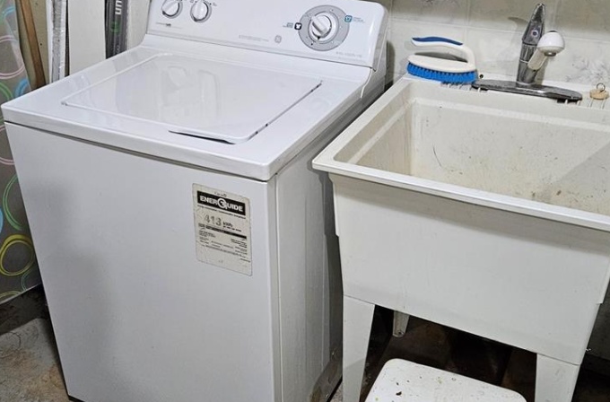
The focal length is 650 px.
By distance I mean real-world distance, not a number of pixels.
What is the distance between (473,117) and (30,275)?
1.33 metres

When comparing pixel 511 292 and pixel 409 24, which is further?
pixel 409 24

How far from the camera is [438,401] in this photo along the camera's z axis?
1.20 m

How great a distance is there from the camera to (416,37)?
1617 millimetres

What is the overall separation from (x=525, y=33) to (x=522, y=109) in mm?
163

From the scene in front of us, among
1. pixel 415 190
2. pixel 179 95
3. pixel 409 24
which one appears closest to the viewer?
pixel 415 190

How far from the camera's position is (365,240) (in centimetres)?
128

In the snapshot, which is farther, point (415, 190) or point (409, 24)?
point (409, 24)

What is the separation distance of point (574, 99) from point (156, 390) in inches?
45.6

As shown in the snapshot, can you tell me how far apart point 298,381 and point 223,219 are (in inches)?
19.9

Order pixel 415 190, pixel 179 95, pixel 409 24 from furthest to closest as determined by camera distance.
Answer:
1. pixel 409 24
2. pixel 179 95
3. pixel 415 190

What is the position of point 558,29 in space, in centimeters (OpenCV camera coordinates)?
(57, -39, 147)

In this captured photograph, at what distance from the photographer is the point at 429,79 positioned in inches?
59.8

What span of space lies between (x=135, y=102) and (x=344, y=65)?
0.47 metres

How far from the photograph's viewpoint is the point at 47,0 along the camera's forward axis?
172 cm

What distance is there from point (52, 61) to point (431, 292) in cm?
118

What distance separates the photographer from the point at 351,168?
1169 mm

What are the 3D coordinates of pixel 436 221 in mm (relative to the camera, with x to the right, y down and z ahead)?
(237, 36, 1186)

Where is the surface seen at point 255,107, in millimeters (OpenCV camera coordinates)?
(-100, -188, 1303)

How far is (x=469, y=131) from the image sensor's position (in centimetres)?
152

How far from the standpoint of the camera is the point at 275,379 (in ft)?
4.47

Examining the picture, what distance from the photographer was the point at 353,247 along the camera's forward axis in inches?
51.4
